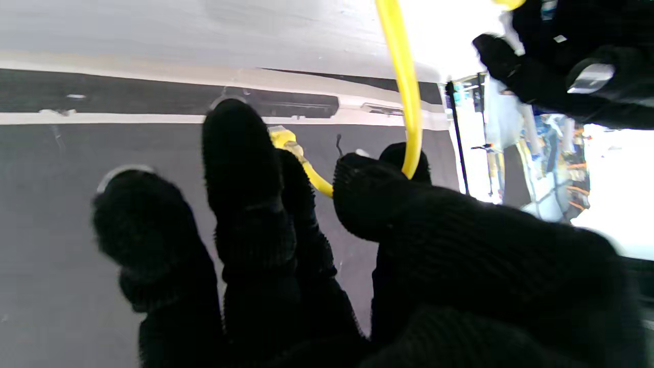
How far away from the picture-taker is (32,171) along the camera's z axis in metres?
0.316

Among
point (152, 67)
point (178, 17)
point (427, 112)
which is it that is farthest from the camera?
point (427, 112)

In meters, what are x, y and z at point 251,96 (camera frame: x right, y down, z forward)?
(-0.123, -0.152, 0.480)

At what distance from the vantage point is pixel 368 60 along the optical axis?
51.4 centimetres

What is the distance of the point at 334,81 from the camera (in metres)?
0.598

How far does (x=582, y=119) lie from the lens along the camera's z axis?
189 millimetres

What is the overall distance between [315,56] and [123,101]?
283 millimetres

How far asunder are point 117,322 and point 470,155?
1509mm

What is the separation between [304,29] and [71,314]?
45.5cm

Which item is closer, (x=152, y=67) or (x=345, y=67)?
(x=152, y=67)

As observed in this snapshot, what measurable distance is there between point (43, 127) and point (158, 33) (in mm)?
178

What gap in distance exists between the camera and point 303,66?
1.612ft

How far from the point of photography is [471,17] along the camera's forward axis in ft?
1.292

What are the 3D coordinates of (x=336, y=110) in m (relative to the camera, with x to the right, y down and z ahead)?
(0.030, -0.163, 0.615)

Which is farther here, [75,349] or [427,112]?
[427,112]

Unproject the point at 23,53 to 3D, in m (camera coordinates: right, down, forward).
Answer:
(-0.320, -0.140, 0.291)

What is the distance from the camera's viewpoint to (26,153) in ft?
1.025

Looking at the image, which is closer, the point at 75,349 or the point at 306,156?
the point at 75,349

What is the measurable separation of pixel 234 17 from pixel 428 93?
75.0 cm

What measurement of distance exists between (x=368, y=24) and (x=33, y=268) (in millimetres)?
503

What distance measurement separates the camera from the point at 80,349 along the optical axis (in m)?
0.342

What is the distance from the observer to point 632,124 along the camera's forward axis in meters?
0.175

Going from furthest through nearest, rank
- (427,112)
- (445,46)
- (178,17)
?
(427,112)
(445,46)
(178,17)
